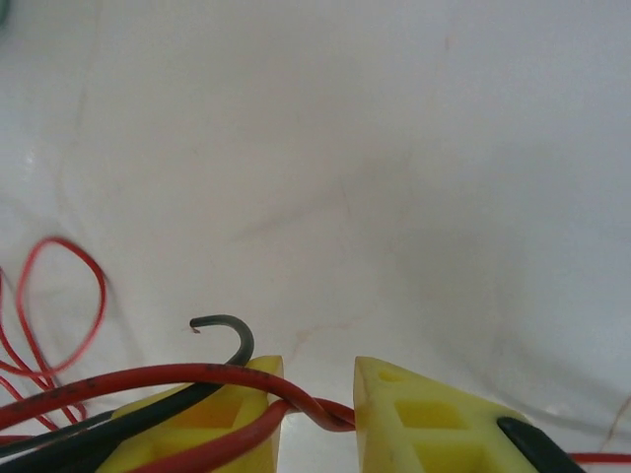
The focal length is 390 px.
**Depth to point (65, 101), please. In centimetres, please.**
20.6 cm

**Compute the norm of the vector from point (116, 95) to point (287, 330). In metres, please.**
0.140 m

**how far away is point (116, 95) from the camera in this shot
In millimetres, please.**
188 mm

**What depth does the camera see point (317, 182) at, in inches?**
5.7 in

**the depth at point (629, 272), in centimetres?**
10.7 cm

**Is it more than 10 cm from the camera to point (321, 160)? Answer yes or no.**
Yes

